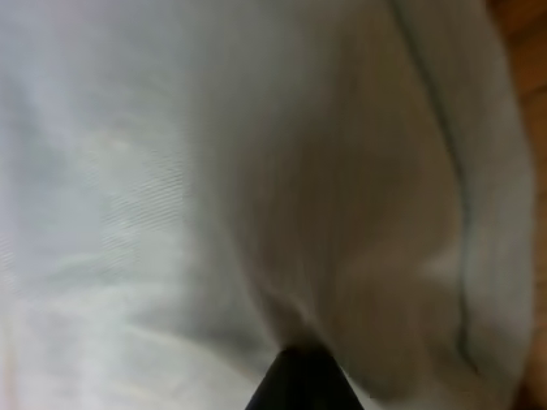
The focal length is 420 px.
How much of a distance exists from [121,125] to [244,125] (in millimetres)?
25

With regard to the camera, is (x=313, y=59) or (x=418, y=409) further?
(x=418, y=409)

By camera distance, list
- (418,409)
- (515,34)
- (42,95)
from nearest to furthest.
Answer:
(515,34) → (42,95) → (418,409)

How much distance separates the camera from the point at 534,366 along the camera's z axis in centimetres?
9.9

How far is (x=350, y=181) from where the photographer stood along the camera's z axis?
0.085 meters

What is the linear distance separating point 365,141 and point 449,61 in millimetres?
20

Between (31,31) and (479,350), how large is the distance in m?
0.119

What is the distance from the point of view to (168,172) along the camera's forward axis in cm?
9.1

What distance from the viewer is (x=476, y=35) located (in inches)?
2.66

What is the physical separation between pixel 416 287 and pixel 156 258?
0.061m

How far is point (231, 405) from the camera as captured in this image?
12.3 centimetres

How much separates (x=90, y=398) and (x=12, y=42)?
0.108 m

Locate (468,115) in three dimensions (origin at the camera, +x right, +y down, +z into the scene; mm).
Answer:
(35, -16, 74)

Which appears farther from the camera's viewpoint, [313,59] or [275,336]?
[275,336]

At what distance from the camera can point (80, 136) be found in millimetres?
91

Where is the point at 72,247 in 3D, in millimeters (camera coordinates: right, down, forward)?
(-49, 11, 106)

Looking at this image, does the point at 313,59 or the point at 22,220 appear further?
the point at 22,220

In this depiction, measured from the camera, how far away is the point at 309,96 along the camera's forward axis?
78 millimetres

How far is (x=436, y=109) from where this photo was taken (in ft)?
0.245

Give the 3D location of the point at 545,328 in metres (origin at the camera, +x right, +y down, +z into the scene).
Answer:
(0.063, 0.029, 0.093)

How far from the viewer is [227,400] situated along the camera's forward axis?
0.123 metres

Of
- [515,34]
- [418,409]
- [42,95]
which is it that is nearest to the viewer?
[515,34]
